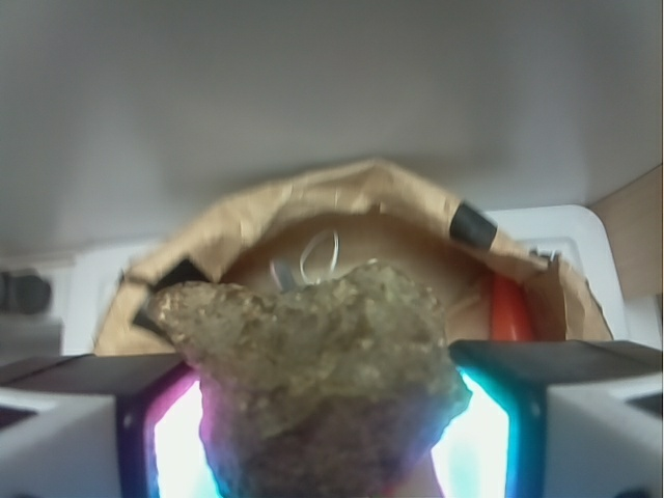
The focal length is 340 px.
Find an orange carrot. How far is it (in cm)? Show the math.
Position in the image: (509, 305)
Edges: (491, 307), (527, 307)
Size in pixels = 527 - 491 = 36 px
Physical size ≈ 2.2 cm
Distance from the camera = focal length * physical size / size in pixels = 340 * 2.2 / 36 = 20.8 cm
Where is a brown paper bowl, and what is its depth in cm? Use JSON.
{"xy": [259, 214], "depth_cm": 15.8}
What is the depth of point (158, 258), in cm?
14.7
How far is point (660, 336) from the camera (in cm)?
22.9
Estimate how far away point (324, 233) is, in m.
0.221
